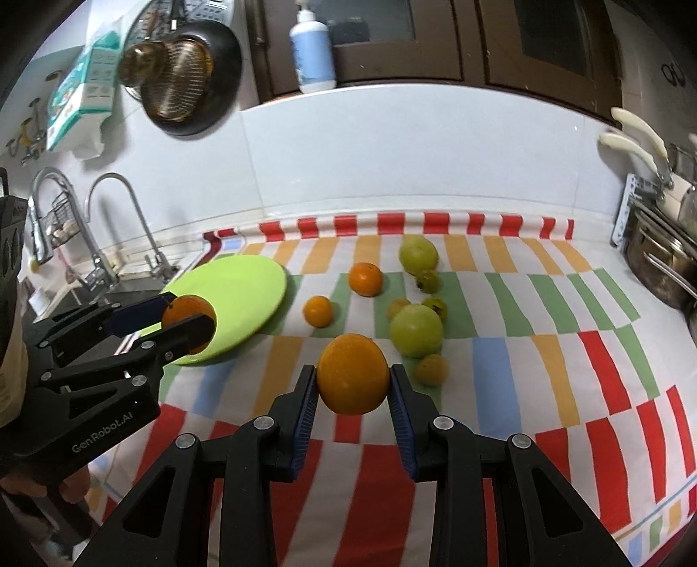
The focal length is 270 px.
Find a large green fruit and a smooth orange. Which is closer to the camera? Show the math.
Large green fruit: at (414, 327), depth ≈ 22.7 cm
Smooth orange: at (352, 367), depth ≈ 10.8 cm
Comparison: 10.8 < 22.7
Closer to the camera: smooth orange
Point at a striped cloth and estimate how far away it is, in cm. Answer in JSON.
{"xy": [553, 355], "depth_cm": 21.6}
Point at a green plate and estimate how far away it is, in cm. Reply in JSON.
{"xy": [245, 288], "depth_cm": 35.7}
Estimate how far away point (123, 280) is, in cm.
51.5
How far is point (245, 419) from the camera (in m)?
0.21
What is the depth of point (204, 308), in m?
0.15
